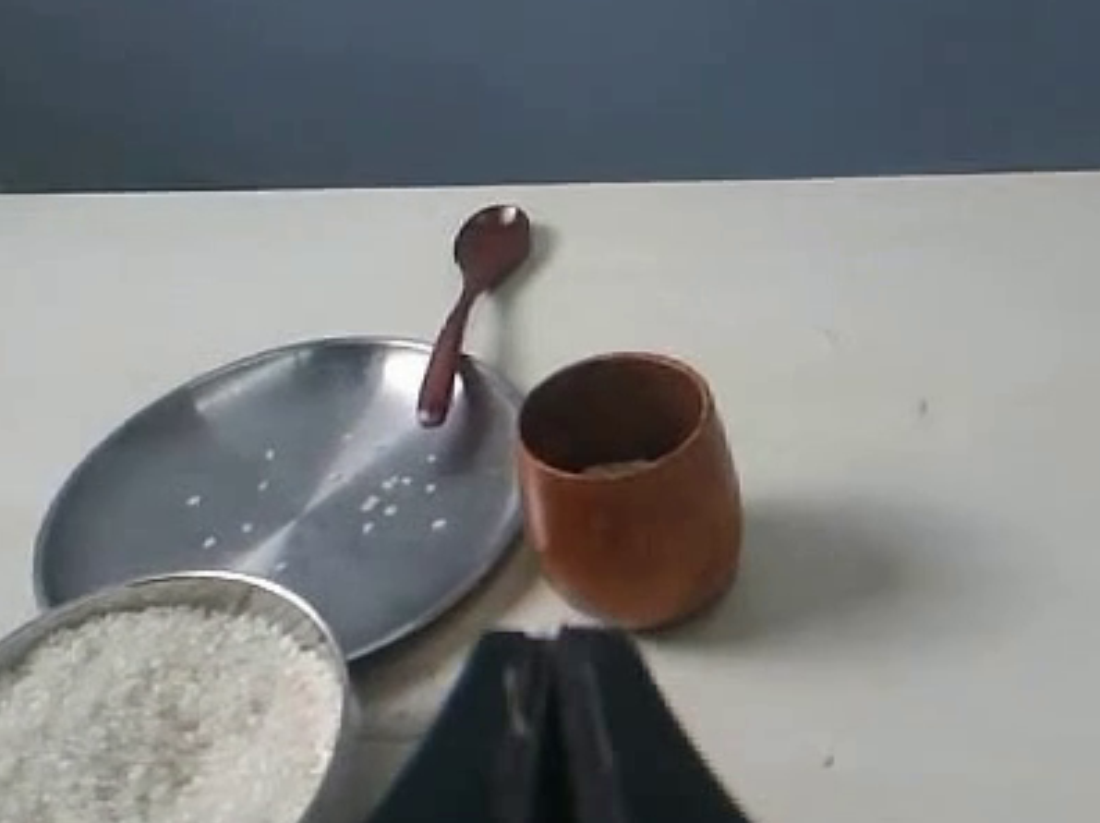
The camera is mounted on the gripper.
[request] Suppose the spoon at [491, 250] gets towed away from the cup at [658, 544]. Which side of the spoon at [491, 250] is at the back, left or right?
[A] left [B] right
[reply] [B]
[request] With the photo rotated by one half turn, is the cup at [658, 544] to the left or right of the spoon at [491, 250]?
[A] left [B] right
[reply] [A]
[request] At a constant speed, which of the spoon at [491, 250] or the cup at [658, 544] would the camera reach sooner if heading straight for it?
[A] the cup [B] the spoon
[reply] [A]
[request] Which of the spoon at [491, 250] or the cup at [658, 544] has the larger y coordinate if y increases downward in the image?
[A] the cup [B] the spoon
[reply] [A]
